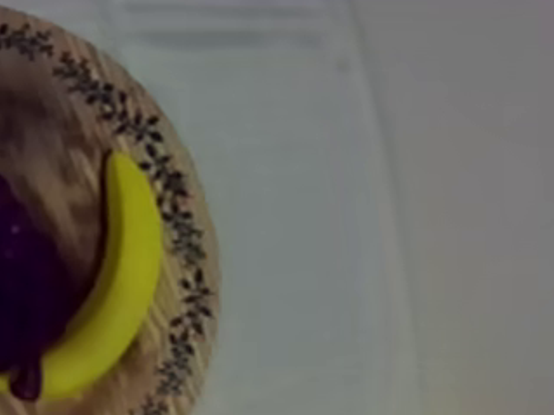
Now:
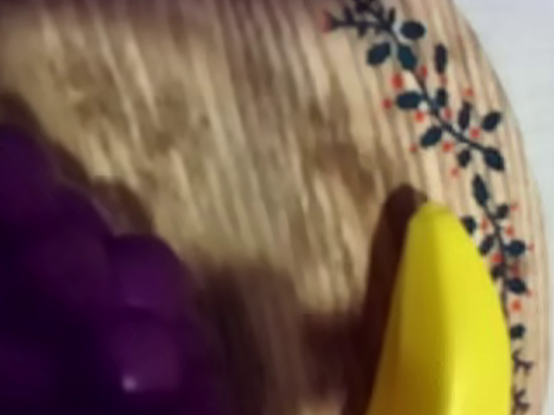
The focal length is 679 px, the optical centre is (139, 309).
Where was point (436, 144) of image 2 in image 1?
[123, 132]
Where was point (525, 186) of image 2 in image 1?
[178, 148]
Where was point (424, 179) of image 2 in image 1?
[119, 147]
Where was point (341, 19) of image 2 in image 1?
[74, 87]
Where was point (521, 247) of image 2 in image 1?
[179, 175]
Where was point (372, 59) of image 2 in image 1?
[89, 101]
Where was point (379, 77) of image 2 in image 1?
[93, 108]
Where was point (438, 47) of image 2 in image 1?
[121, 93]
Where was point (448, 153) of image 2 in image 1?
[130, 135]
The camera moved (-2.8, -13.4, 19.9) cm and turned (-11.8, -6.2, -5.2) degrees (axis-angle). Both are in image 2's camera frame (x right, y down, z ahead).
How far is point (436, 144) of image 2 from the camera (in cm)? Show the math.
Same point in image 1: (123, 132)
Lens distortion: too large to triangulate
Depth by eye ≈ 14.6 cm
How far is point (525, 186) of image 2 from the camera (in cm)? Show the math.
Same point in image 1: (178, 148)
Lens distortion: too large to triangulate
Depth by eye ≈ 15.6 cm
